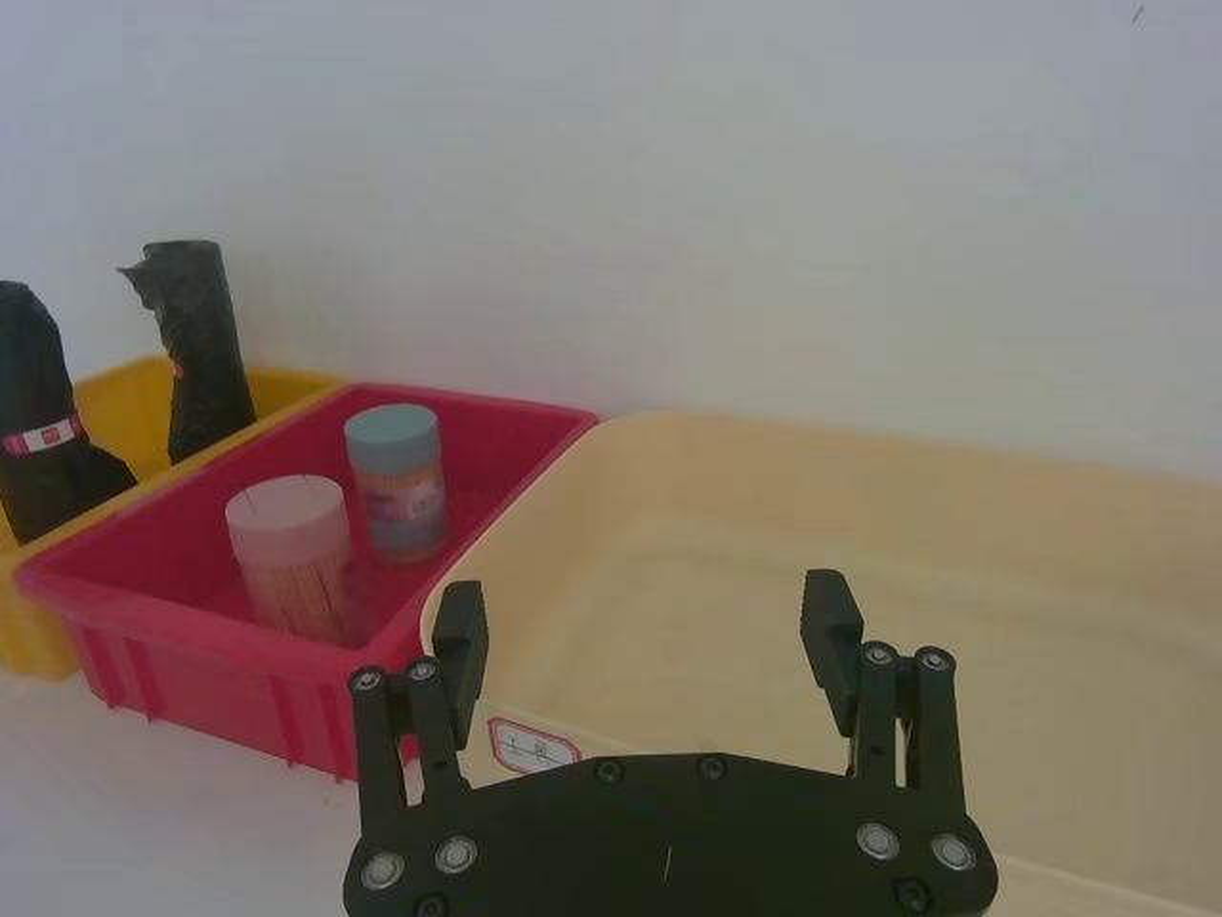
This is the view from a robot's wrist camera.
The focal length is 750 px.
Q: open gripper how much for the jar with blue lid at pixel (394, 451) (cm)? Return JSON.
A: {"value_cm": 4.6}
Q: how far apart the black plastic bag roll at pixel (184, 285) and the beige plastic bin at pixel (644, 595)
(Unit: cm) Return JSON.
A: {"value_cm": 31.8}
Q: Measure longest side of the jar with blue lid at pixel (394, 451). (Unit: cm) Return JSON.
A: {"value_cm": 8.8}
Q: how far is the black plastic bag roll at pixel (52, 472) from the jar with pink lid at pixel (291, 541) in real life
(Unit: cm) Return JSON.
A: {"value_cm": 15.5}
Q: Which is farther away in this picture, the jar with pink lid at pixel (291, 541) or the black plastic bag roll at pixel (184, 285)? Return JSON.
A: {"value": "black plastic bag roll"}
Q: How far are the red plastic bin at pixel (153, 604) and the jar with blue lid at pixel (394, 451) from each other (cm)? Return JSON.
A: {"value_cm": 13.4}
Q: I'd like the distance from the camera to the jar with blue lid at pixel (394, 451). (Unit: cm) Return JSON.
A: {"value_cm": 38.9}
